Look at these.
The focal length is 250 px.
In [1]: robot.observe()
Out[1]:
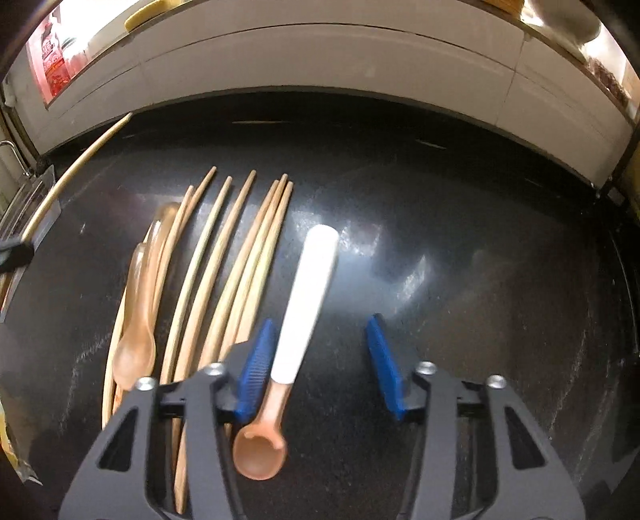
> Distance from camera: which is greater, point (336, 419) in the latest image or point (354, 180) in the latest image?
Of point (336, 419) in the latest image and point (354, 180) in the latest image, the one sitting further away is point (354, 180) in the latest image.
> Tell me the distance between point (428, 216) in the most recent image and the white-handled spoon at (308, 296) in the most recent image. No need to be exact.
The segment joining point (428, 216) in the most recent image and the white-handled spoon at (308, 296) in the most recent image has a length of 0.11 m.
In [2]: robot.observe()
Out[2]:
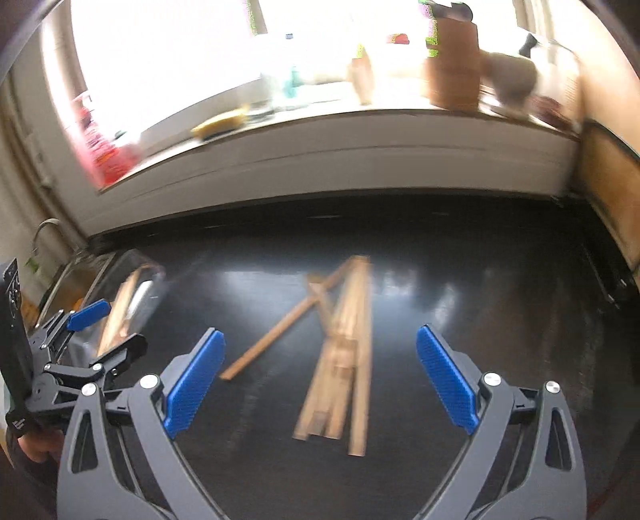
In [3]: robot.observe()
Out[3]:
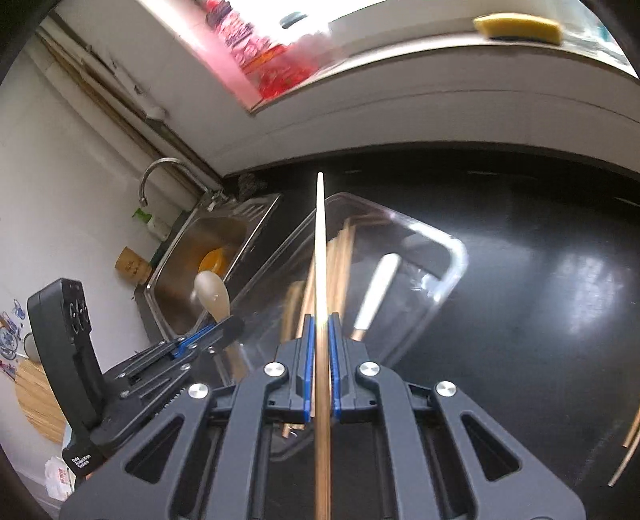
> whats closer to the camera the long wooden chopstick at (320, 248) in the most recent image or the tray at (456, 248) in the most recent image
Of the long wooden chopstick at (320, 248) in the most recent image and the tray at (456, 248) in the most recent image, the camera is closer to the long wooden chopstick.
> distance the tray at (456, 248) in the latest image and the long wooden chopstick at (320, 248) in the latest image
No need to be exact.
Straight-line distance, the tray at (456, 248) in the latest image to the long wooden chopstick at (320, 248) in the latest image: 0.12 m.
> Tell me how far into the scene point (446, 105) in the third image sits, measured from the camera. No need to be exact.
The depth of point (446, 105) in the third image is 0.23 m.
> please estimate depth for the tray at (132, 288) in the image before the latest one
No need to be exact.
Seen from the camera, the tray at (132, 288) in the image before the latest one lies at a depth of 0.40 m.
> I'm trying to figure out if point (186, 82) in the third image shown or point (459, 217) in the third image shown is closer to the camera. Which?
Of point (459, 217) in the third image shown and point (186, 82) in the third image shown, the one nearer the lens is point (459, 217) in the third image shown.
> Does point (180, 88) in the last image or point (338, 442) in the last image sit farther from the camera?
In terms of distance to the camera, between point (180, 88) in the last image and point (338, 442) in the last image the larger belongs to point (180, 88) in the last image.
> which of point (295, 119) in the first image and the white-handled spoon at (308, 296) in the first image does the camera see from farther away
Between the white-handled spoon at (308, 296) in the first image and point (295, 119) in the first image, the one that lies farther from the camera is point (295, 119) in the first image.
